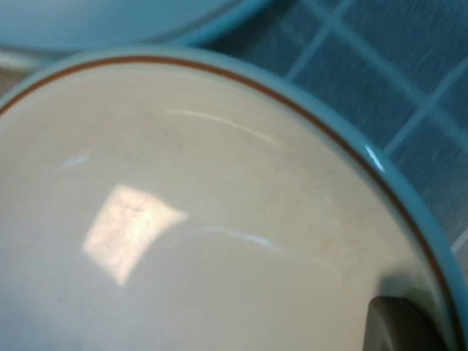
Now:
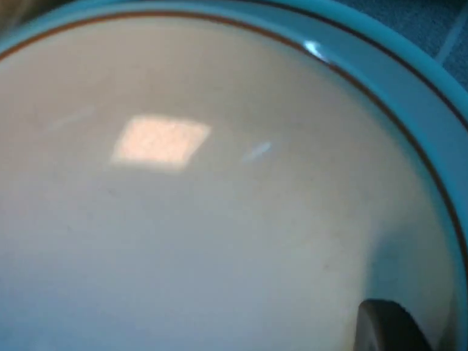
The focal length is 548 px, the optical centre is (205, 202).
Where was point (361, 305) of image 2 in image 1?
on the gripper
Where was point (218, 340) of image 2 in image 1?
out of view
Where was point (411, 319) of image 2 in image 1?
on the gripper
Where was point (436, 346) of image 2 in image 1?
on the gripper
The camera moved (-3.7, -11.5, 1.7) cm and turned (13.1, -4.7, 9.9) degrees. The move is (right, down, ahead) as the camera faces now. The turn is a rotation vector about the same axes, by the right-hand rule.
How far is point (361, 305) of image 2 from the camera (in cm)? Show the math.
Match in image 1: it moves with the camera, so can't triangulate
Depth by eye ≈ 11.2 cm
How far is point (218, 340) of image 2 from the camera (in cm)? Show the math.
Match in image 1: out of view, so can't triangulate
Depth by eye ≈ 14.4 cm
